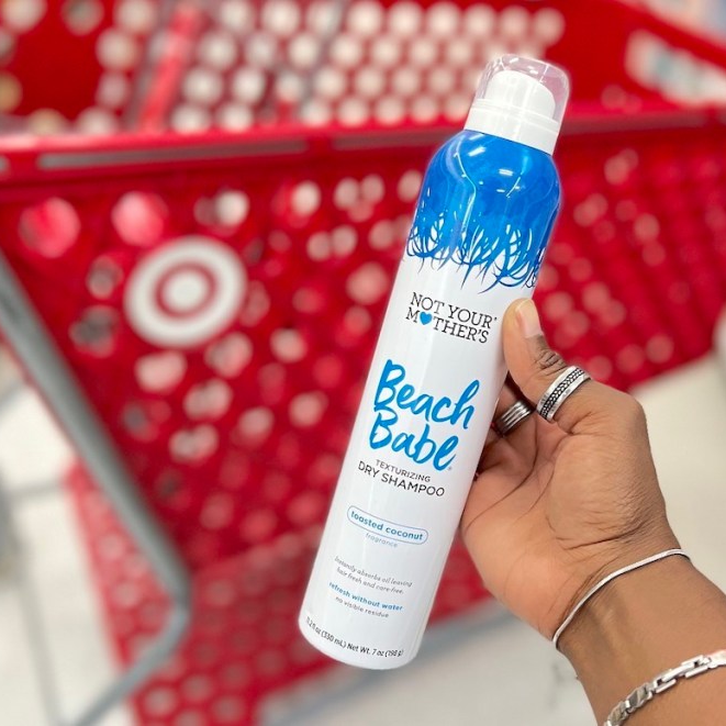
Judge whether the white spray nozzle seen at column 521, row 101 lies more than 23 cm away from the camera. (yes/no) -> yes
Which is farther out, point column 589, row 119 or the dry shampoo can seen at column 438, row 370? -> point column 589, row 119
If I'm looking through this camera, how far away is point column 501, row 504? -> 18.4 in
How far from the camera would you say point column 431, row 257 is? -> 15.9 in
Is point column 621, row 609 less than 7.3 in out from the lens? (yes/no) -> no
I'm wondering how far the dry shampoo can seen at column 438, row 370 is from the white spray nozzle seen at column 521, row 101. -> 4.2 in
